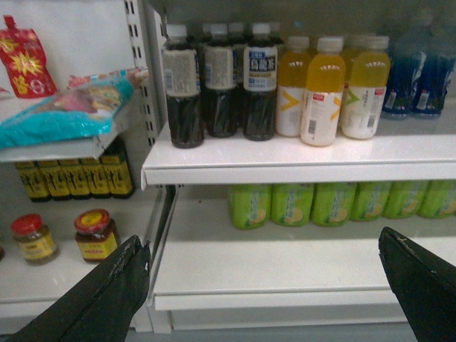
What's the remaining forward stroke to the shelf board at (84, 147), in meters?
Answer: ~0.341 meters.
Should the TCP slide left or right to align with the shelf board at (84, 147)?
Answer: Left.
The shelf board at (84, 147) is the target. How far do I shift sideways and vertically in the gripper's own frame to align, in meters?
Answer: Left: 0.242 meters and down: 0.124 meters.
